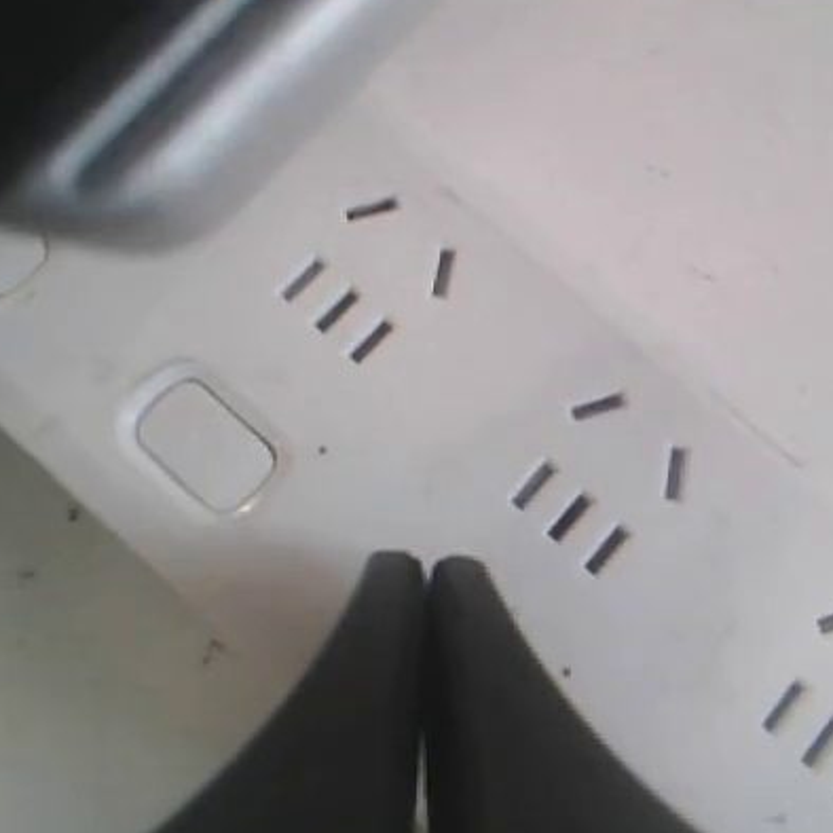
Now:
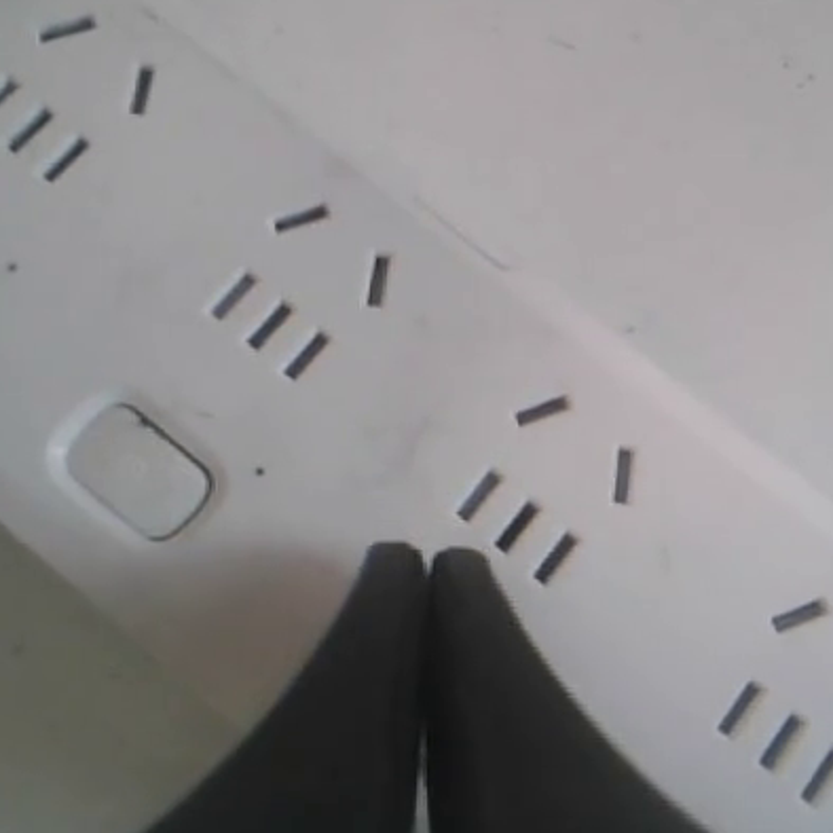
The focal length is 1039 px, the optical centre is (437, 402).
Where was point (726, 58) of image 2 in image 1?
out of view
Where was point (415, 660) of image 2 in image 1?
on the gripper
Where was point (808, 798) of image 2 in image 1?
out of view
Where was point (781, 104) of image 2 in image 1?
out of view
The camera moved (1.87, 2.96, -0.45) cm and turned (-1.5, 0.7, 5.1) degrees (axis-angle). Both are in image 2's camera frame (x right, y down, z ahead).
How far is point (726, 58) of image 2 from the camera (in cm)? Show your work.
Match in image 1: out of view, so can't triangulate
Depth ~ 17.4 cm
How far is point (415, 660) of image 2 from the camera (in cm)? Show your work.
Match in image 1: it moves with the camera, so can't triangulate
Depth ~ 9.9 cm
